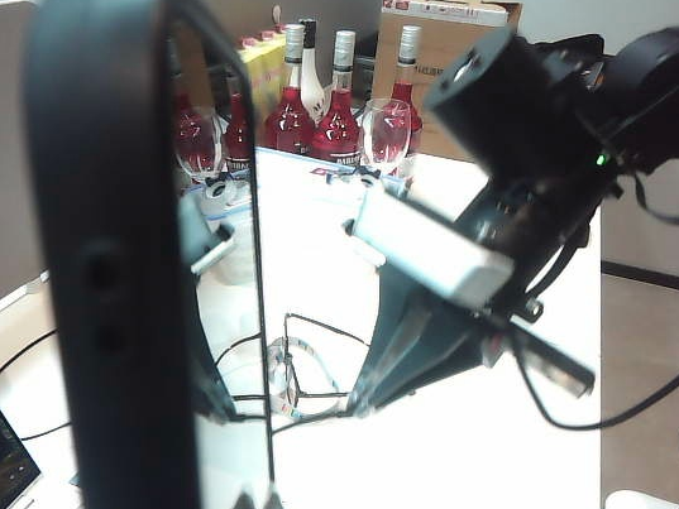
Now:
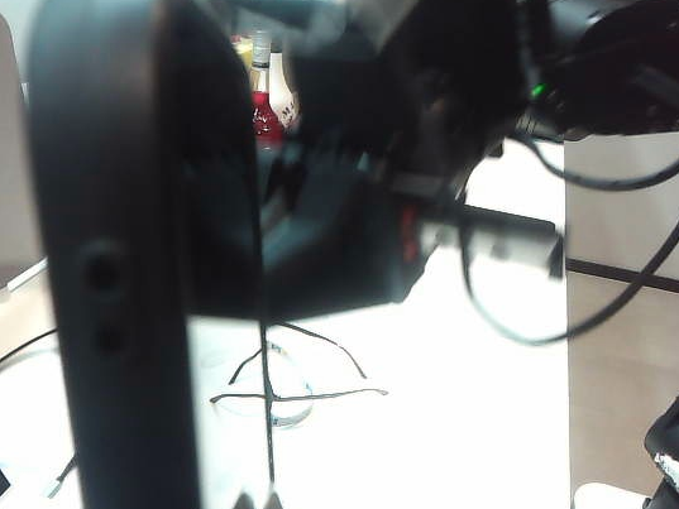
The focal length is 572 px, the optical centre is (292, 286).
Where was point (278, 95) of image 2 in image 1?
[310, 91]
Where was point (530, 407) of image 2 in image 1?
[561, 411]
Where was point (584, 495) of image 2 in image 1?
[614, 503]
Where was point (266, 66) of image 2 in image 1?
[298, 61]
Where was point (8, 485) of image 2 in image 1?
[38, 473]
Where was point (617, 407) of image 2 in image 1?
[649, 414]
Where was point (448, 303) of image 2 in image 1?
hidden
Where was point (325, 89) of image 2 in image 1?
moved
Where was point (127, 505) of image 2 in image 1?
on the gripper
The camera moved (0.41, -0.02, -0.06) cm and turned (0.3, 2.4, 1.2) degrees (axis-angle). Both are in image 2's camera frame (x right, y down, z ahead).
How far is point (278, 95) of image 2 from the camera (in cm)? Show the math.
Same point in image 1: (310, 91)
Lens distortion: small
Corrected for the turn = (310, 91) rotated by (-0.3, -2.4, -1.2) degrees = (282, 94)
Disparity in x = 282 - 278 = 4 px, too small to triangulate
Depth: about 98.3 cm
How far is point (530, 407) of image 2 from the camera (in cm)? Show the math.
Same point in image 1: (561, 411)
Lens distortion: small
Corrected for the turn = (561, 411) rotated by (-0.3, -2.4, -1.2) degrees = (535, 406)
Disparity in x = 535 - 530 = 5 px, too small to triangulate
Depth: about 64.0 cm
